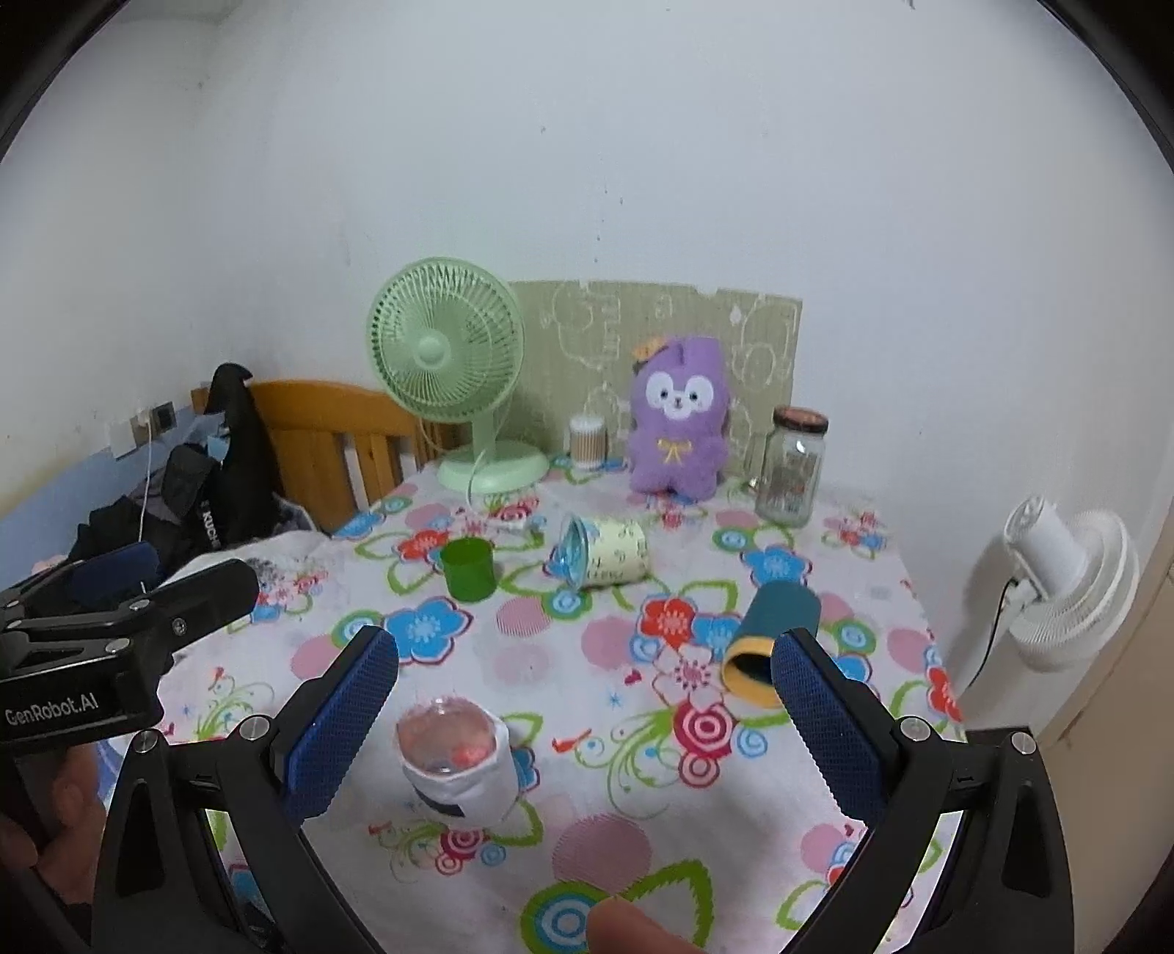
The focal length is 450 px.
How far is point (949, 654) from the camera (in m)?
0.693
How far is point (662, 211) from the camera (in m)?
0.544
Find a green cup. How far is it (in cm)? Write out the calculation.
Position in the image: (467, 561)
Edges: (443, 572), (493, 567)
Apparent span = √((493 − 443)² + (572 − 567)²) = 50 px
True span ≈ 4.9 cm
Distance = focal length × true span / apparent span = 450 × 4.9 / 50 = 44.1 cm
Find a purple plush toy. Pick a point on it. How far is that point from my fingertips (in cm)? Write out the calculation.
Where the fingertips would meet: at (587, 627), depth ≈ 12.9 cm
Purple plush toy: at (679, 448), depth ≈ 58.9 cm
Ahead = object depth − fingertip depth = 58.9 − 12.9 = 46.0 cm
Right of the fingertips ≈ 12.6 cm
Down from the fingertips ≈ -10.8 cm
Straight-line distance = √(ahead² + right² + down²) = √(46.0² + 12.6² + (-10.8)²) = 48.9 cm
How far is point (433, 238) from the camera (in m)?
0.647
